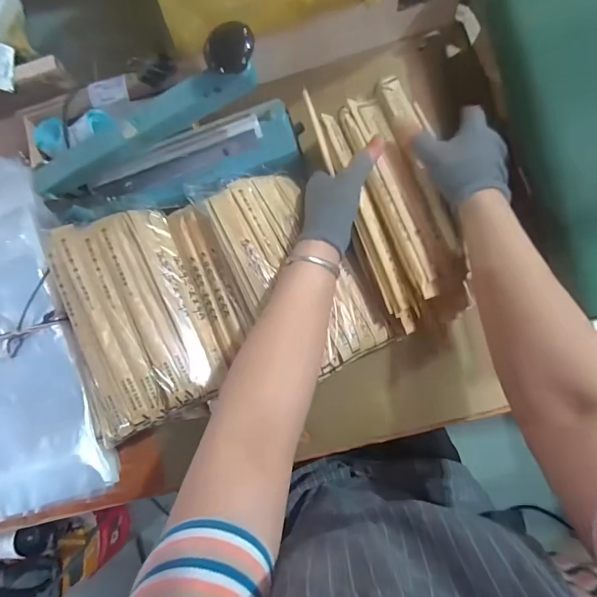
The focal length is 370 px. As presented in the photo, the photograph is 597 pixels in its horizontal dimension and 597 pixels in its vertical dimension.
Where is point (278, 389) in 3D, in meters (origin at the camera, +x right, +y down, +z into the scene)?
(-0.017, 0.076, 0.309)

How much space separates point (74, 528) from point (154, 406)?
0.685 m

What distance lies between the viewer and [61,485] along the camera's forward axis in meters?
0.464

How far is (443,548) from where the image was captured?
0.249m

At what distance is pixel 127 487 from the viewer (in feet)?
1.582

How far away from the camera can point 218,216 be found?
1.336 ft

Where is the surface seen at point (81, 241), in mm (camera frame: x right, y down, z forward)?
(-243, -64, 413)

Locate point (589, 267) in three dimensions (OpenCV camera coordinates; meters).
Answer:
(0.808, -0.086, 1.026)

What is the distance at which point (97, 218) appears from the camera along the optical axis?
43.8 cm

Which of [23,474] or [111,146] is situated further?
[23,474]

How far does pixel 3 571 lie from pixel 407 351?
89.8 cm

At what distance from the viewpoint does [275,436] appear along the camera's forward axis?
295 millimetres

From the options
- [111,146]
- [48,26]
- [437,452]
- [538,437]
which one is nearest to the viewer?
[538,437]

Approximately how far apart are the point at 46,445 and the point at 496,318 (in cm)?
53.4

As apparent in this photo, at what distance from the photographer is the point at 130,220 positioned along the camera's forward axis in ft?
1.423

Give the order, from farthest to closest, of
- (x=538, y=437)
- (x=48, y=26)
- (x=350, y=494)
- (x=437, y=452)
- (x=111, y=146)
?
(x=48, y=26) → (x=437, y=452) → (x=350, y=494) → (x=111, y=146) → (x=538, y=437)

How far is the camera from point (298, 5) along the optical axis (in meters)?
0.441

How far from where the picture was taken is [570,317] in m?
0.309

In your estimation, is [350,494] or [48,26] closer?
[350,494]

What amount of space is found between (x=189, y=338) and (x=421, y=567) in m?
0.297

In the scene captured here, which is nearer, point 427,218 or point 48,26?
point 427,218

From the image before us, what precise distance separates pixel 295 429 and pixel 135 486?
31.0cm

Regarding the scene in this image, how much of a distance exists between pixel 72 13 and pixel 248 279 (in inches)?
51.40
